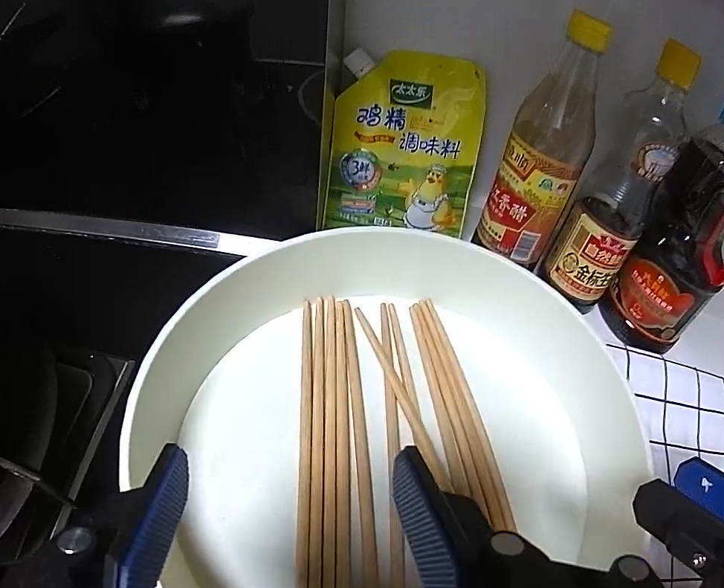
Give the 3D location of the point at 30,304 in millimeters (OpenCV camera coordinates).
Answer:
(-285, 3, 320)

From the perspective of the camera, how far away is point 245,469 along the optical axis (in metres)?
0.237

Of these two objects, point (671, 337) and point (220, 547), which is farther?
point (671, 337)

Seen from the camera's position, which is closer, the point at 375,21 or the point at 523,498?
the point at 523,498

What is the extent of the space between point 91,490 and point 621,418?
0.336 m

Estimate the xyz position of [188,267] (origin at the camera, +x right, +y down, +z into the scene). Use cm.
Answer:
(-14.8, -2.4, 37.0)

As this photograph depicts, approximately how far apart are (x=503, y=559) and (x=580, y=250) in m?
0.336

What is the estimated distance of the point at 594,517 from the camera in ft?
0.771

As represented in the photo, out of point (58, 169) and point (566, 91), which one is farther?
point (58, 169)

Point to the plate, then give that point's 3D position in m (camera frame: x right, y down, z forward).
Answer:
(159, 406), at (-0.107, 0.059, 0.220)

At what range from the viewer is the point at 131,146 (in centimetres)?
32.9

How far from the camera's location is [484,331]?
1.078ft

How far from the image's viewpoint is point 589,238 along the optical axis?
1.123ft

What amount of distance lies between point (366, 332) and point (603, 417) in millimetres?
172

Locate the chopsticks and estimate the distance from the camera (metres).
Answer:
(330, 480), 0.236 metres

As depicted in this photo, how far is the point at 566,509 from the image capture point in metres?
0.247

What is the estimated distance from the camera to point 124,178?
0.353m

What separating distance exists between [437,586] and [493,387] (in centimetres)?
23.9

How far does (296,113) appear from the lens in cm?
30.1
